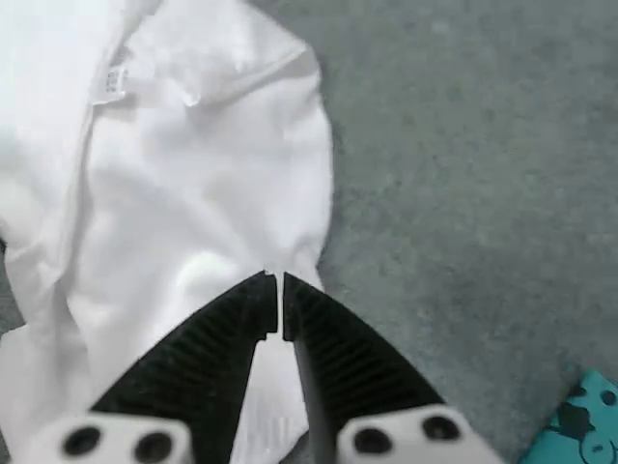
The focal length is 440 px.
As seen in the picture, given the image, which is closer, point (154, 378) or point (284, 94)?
point (154, 378)

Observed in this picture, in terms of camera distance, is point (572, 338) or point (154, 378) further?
point (572, 338)

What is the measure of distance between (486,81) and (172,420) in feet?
0.922

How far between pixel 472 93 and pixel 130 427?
0.280 metres

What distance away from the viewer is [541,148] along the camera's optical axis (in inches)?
11.43

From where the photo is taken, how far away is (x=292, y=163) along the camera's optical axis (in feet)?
0.906

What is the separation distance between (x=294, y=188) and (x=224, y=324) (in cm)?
17.4

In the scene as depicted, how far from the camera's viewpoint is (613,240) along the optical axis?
29.6 centimetres

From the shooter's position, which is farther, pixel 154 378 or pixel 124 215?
pixel 124 215

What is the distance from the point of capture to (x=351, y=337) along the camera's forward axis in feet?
0.349

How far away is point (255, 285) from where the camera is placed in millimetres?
128

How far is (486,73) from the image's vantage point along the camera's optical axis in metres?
0.286

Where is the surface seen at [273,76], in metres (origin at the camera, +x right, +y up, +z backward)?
(-0.019, 0.094, -0.275)

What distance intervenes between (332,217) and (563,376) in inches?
7.43

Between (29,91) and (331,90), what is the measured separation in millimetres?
183

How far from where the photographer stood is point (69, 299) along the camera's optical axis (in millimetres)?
265

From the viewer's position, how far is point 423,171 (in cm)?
28.4

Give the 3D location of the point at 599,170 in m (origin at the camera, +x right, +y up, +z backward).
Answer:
(0.197, 0.038, -0.294)

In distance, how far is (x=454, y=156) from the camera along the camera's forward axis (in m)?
0.286

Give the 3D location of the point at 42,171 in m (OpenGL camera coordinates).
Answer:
(-0.157, 0.033, -0.264)
